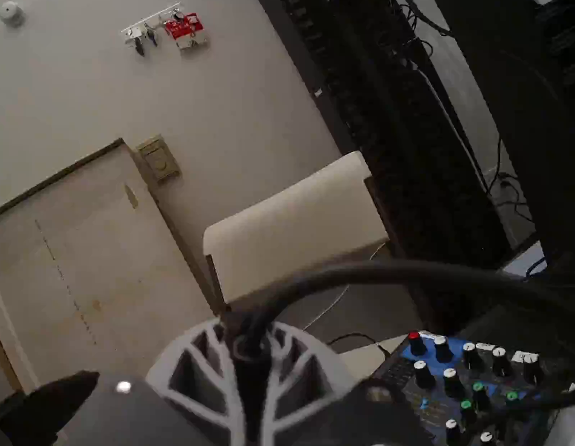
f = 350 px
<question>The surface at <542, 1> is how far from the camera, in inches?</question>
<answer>Approximately 15.9 inches.</answer>
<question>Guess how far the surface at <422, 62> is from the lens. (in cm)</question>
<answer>Approximately 111.2 centimeters.</answer>
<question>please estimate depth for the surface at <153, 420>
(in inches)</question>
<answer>Approximately 2.5 inches.</answer>
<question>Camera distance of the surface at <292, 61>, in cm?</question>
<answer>Approximately 114.5 centimeters.</answer>
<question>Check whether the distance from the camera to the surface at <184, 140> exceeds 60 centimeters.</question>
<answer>Yes.</answer>
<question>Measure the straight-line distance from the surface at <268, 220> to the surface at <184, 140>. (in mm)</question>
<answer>Approximately 425 millimeters.</answer>
